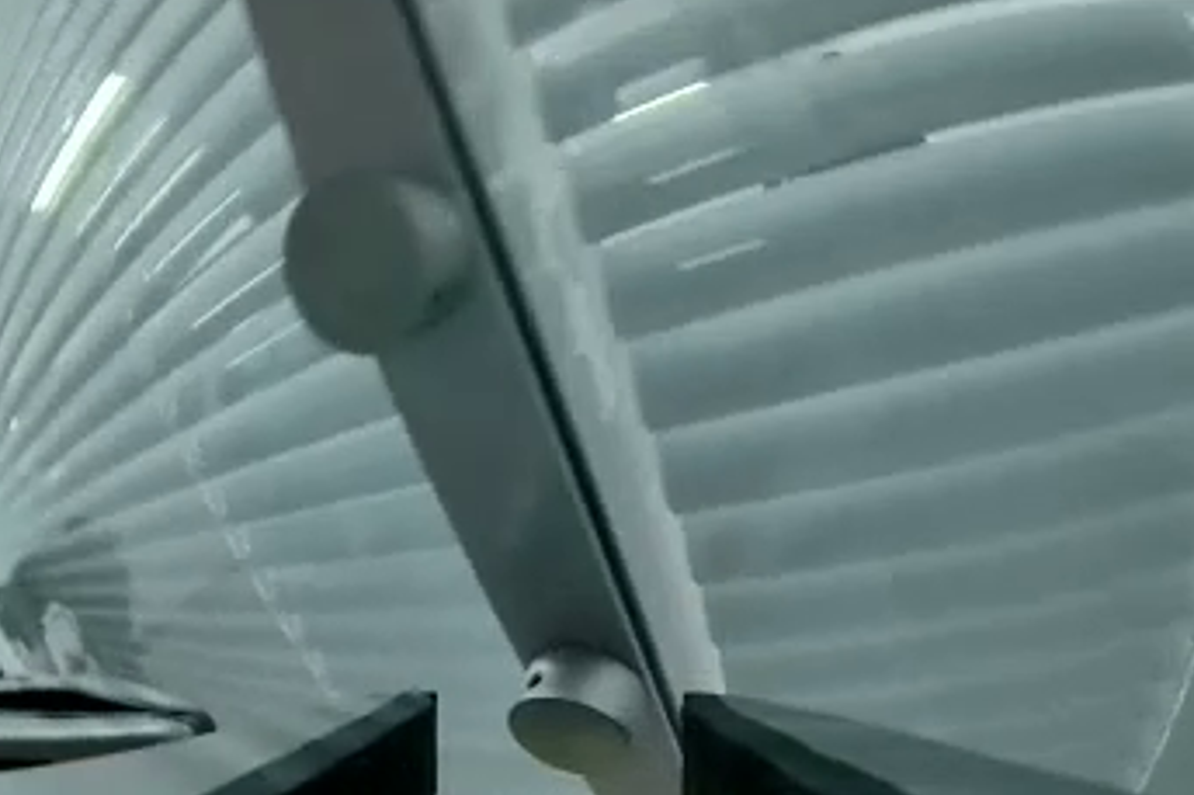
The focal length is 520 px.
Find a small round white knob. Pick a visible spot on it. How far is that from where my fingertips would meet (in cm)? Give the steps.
Where the fingertips would meet: pixel (525, 686), depth ≈ 10.7 cm
Small round white knob: pixel (376, 255), depth ≈ 9.1 cm
Ahead = object depth - fingertip depth = 9.1 - 10.7 = -1.6 cm
Right of the fingertips ≈ -2.7 cm
Down from the fingertips ≈ -8.7 cm
Distance = √(ahead² + right² + down²) = √((-1.6)² + (-2.7)² + (-8.7)²) = 9.2 cm
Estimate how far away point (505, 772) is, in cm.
20.5
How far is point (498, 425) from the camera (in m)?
0.11
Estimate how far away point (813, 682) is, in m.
0.12
